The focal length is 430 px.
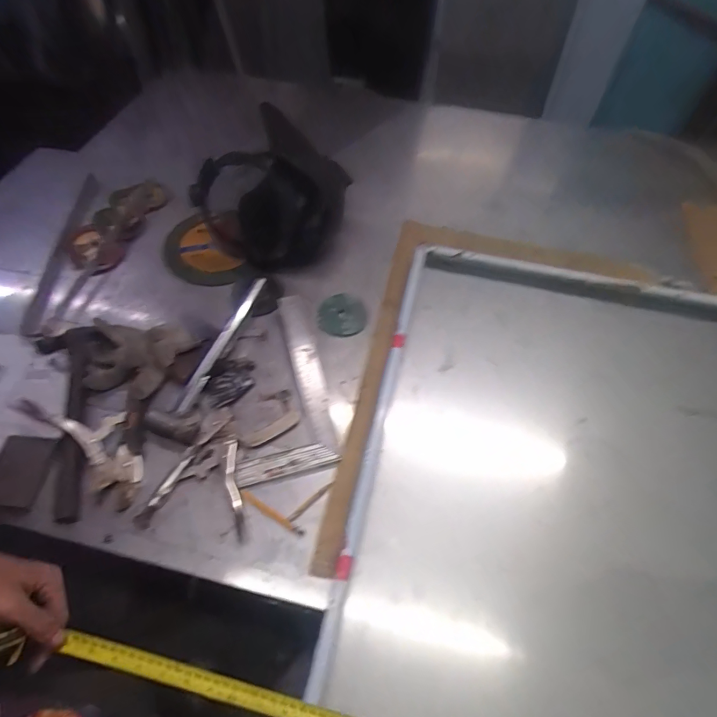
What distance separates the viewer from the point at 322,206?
2.637ft

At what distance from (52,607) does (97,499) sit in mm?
167

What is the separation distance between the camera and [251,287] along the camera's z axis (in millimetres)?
754

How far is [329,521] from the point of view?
581 mm

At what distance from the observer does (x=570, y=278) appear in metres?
0.789

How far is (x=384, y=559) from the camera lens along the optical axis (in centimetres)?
56.1

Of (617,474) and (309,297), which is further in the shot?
(309,297)

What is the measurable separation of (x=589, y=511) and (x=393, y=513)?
0.282 metres

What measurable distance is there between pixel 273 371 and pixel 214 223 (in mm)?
368

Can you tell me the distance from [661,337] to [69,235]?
3.621ft

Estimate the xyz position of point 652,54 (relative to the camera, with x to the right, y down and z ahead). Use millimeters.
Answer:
(888, -919, 1288)

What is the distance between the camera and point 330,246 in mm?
815

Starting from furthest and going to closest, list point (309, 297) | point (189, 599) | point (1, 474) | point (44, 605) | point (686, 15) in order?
1. point (686, 15)
2. point (309, 297)
3. point (1, 474)
4. point (189, 599)
5. point (44, 605)

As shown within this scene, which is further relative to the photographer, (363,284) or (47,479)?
(363,284)

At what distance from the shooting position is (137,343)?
68.9 centimetres

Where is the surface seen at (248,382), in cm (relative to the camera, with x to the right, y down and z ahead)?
(-17.8, 4.0, 69.0)

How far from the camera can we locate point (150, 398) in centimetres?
64.4

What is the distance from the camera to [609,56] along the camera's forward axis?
1296mm

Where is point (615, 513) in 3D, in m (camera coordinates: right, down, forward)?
(0.366, 0.221, 0.608)

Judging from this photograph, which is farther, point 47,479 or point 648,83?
point 648,83

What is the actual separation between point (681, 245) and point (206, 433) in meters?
0.995

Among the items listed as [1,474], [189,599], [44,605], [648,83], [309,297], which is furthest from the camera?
[648,83]

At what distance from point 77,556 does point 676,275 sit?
3.652ft
